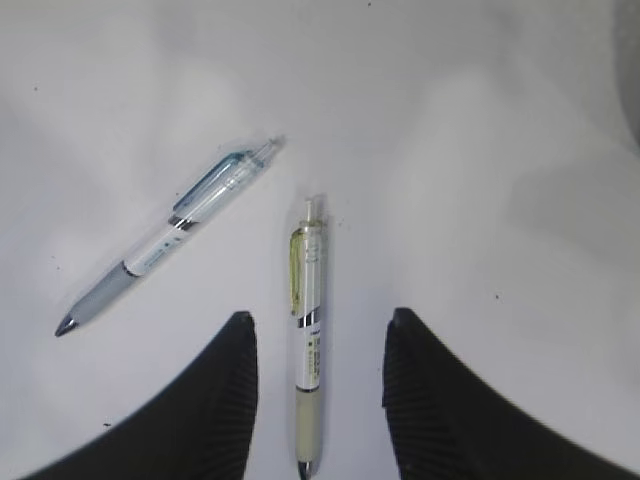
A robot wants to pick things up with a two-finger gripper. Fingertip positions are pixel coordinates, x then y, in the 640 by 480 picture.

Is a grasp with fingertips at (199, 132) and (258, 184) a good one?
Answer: No

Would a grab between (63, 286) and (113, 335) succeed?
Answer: No

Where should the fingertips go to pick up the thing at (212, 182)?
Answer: [[135, 216], [185, 269]]

